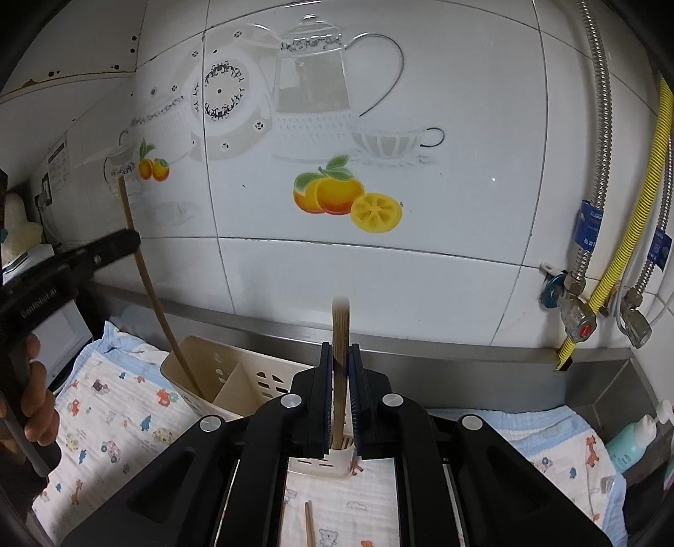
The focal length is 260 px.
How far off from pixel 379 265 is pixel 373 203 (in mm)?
62

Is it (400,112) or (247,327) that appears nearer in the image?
(400,112)

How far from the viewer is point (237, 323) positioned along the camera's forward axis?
0.315m

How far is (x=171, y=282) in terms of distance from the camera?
33.2 cm

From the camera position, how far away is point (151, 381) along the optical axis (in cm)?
33.9

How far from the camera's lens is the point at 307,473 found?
24.0cm

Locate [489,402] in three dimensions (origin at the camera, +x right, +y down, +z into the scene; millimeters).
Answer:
(215, 164, 292)

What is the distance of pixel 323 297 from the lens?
28.6 cm

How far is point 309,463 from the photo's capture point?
0.218 meters

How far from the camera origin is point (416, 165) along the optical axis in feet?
0.636

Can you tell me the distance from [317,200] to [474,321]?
0.211 meters

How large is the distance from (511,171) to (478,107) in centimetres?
6.3

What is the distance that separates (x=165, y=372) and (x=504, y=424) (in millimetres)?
432

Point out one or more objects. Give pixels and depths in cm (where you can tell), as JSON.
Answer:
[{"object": "cloth", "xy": [105, 421]}, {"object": "wall tiles", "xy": [442, 295], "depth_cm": 25.2}, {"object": "hose", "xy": [655, 168]}, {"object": "utensil holder", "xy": [236, 383], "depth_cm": 24.1}]

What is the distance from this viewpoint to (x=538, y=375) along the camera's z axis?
25.2cm

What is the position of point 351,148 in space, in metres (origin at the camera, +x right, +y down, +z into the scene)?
(0.013, -0.116, 0.198)

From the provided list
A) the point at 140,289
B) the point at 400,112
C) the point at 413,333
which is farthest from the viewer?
the point at 140,289

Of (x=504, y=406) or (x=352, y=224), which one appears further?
(x=504, y=406)
